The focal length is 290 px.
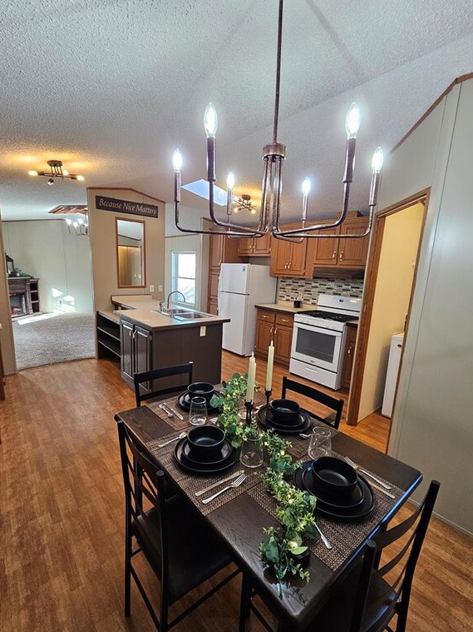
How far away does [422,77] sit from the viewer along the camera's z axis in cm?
181

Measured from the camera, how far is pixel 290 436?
1472mm

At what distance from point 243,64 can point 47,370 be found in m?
4.26

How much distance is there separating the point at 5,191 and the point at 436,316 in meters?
5.62

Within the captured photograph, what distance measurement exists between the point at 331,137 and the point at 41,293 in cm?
870

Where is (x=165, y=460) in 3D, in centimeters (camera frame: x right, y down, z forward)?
(-30, 62, 123)

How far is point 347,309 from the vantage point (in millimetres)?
4202

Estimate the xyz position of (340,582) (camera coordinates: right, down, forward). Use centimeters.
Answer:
(31, 79, 84)

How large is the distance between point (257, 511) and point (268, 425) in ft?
1.72

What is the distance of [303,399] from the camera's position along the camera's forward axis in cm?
356

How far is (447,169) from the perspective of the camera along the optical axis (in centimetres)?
180

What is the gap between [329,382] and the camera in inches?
151

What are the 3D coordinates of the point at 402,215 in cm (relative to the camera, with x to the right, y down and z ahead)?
(155, -93, 279)

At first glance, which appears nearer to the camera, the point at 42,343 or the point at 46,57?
the point at 46,57

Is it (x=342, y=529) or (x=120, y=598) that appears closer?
(x=342, y=529)

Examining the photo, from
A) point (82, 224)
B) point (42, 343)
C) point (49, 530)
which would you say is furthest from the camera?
point (82, 224)

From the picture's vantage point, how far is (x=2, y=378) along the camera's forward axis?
3.41m

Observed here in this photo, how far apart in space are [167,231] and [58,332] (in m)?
3.28

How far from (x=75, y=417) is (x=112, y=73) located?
286 centimetres

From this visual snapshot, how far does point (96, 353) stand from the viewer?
4643 mm

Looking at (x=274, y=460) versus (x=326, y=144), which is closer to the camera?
(x=274, y=460)

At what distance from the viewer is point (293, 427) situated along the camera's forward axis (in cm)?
150

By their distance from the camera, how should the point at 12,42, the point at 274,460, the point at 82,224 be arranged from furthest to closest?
the point at 82,224 > the point at 12,42 > the point at 274,460
